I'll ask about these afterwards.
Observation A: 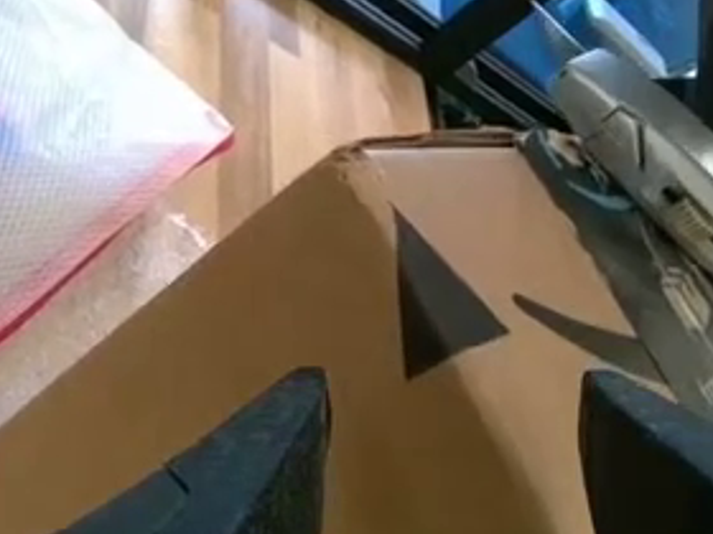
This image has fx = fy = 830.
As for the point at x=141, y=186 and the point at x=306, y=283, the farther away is the point at x=141, y=186.
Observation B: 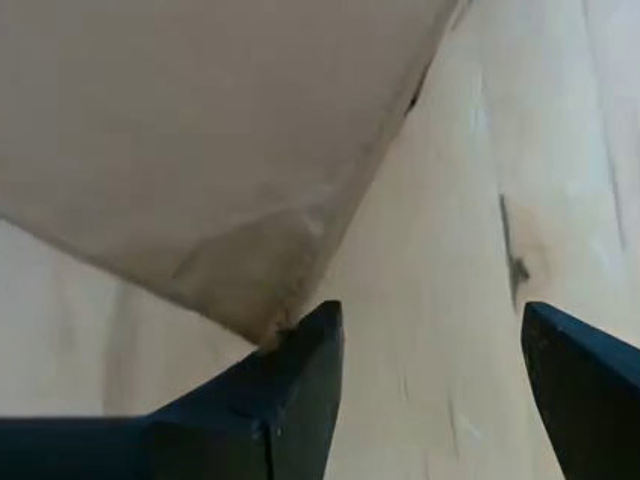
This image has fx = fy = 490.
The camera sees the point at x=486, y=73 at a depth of 17.7 cm.
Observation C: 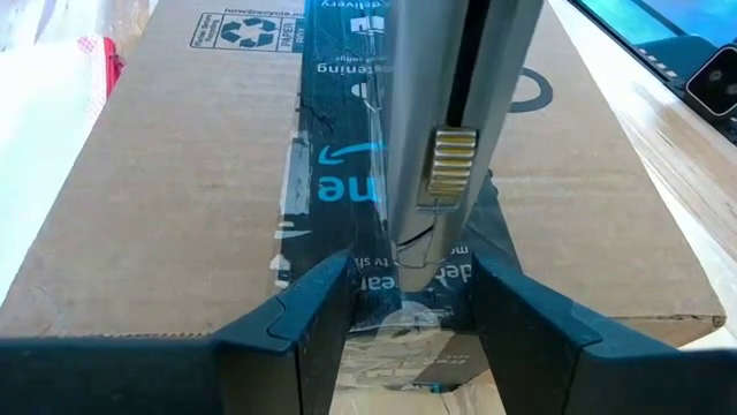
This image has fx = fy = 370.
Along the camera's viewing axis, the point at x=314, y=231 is 11.5 cm out.
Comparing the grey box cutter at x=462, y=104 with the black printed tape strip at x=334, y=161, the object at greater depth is the black printed tape strip.
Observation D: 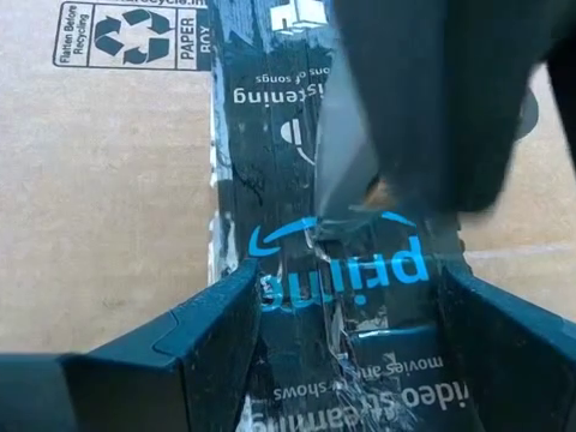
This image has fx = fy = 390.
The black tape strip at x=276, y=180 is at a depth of 12.3 cm.
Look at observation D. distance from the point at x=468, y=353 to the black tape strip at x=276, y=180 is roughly 7.2 cm
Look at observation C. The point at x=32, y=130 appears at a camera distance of 21.5 cm.
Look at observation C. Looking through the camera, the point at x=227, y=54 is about 16.0 cm away.
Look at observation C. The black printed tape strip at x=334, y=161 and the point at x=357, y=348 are 6.2 cm apart.
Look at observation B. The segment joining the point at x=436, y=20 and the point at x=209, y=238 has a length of 11.3 cm.
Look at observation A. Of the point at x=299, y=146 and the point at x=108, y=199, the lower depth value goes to the point at x=108, y=199.
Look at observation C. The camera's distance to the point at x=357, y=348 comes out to 11.1 cm.
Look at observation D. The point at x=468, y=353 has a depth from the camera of 8.3 cm.
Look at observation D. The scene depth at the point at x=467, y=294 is 8.3 cm.
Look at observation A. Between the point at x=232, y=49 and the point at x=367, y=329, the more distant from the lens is the point at x=232, y=49.
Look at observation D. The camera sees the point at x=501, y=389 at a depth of 7.3 cm.
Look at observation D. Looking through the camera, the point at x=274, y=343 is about 10.6 cm away.
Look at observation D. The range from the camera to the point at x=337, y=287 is 11.2 cm.
